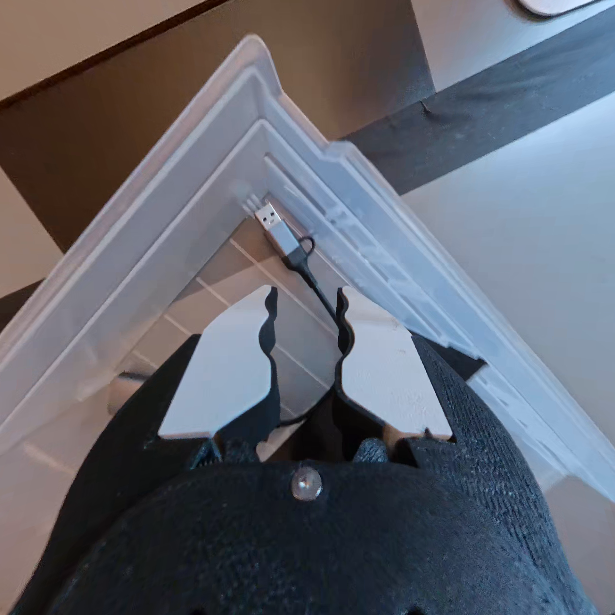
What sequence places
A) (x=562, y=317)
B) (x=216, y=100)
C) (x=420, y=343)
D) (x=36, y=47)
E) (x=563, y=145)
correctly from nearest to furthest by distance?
(x=216, y=100), (x=420, y=343), (x=36, y=47), (x=563, y=145), (x=562, y=317)

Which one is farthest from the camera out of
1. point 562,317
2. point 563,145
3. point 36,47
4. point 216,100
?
point 562,317

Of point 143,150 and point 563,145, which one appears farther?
point 563,145

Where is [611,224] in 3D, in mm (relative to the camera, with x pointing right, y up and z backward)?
(230, 63, -195)

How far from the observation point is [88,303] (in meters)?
0.089

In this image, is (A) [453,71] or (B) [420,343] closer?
(B) [420,343]

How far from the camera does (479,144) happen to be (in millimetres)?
173

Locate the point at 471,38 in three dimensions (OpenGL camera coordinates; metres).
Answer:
(0.100, 0.164, -0.158)

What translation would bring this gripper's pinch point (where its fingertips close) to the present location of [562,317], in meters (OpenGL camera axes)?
(0.208, -0.018, -0.066)

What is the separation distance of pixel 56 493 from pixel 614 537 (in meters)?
0.508

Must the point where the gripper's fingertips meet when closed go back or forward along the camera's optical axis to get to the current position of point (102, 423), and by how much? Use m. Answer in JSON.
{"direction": "forward", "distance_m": 0.033}

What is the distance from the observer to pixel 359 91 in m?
0.159

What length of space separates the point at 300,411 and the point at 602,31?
32.4 cm

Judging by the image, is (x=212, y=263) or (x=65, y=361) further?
(x=212, y=263)

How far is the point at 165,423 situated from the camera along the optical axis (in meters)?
0.064

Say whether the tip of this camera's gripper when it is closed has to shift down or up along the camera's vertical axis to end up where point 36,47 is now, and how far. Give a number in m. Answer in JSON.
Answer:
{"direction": "up", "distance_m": 0.130}

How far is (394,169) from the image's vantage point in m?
0.171

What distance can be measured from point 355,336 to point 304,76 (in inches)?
6.35

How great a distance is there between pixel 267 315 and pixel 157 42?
0.169 meters

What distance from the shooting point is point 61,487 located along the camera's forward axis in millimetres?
134

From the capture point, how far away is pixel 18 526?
11.5cm

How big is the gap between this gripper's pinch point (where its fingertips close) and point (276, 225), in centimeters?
4.9

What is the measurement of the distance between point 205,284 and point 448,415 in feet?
0.517

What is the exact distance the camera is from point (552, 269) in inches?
7.85

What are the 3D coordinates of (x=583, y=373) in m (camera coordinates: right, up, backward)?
(0.241, -0.058, -0.225)

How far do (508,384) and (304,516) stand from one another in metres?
0.133

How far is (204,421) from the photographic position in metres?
0.065
